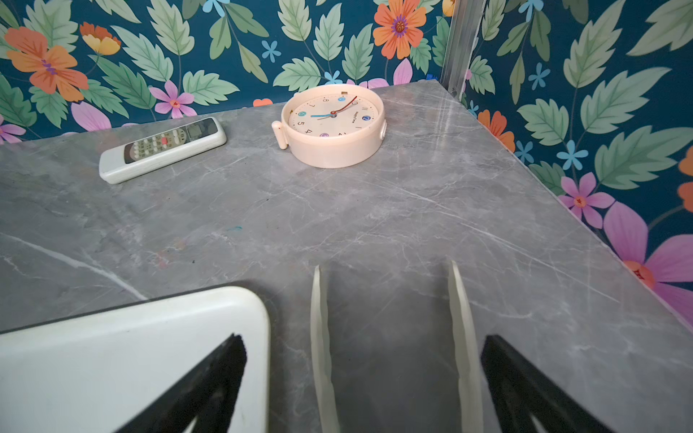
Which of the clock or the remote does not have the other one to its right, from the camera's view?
The clock.
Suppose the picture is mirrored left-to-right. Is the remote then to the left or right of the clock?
Right.
